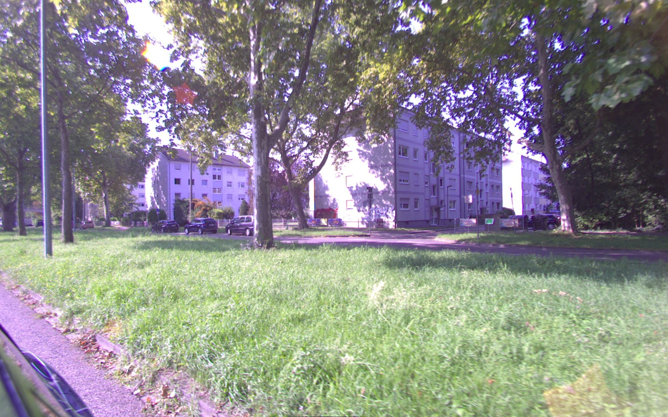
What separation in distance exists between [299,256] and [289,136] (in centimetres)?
659

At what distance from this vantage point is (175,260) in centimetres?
865

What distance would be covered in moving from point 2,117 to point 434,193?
129ft

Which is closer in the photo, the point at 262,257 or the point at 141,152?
the point at 262,257

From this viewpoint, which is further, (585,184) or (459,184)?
(459,184)

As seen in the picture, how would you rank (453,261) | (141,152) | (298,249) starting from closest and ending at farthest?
1. (453,261)
2. (298,249)
3. (141,152)

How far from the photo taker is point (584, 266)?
6.72 m

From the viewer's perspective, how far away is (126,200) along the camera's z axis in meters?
72.6

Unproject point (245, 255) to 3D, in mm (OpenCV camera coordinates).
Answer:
(-2317, 1322, 9690)

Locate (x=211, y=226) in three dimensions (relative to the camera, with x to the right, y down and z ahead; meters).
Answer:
(-11.72, 1.86, 34.62)

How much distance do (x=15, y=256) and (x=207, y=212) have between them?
4152 centimetres

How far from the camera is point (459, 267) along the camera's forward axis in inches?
301

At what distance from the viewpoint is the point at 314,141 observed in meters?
29.7

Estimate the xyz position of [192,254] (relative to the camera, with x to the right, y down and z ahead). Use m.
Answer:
(-4.02, 1.35, 10.20)

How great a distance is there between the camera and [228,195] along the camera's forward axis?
75.6 metres

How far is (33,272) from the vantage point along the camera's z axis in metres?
7.74

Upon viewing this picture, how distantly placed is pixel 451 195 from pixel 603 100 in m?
43.8

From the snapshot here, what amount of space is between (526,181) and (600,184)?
162ft

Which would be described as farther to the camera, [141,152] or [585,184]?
[141,152]

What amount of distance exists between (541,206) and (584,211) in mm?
64773

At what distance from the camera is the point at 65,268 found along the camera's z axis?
7.75 meters

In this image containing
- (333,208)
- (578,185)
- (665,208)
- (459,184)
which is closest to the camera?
(665,208)

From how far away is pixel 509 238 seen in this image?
18.2 metres
